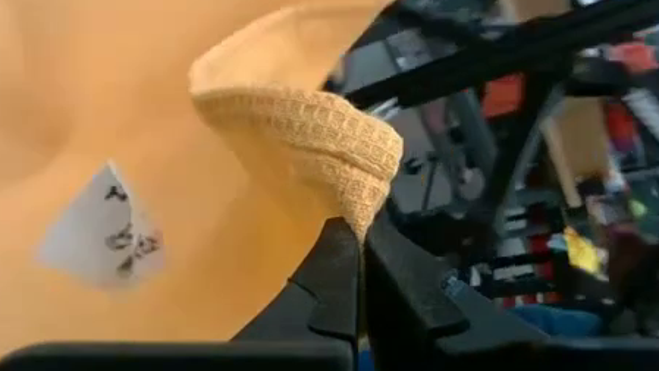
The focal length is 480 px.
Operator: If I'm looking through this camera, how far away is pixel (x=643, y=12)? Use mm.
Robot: 439 mm
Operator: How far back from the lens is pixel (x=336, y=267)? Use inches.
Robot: 3.1 in
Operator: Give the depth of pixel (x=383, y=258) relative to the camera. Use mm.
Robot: 83 mm
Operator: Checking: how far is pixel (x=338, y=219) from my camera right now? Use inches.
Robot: 4.1 in
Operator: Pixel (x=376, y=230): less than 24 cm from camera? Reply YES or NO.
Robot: YES
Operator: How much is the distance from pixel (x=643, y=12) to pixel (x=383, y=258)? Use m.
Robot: 0.484 m
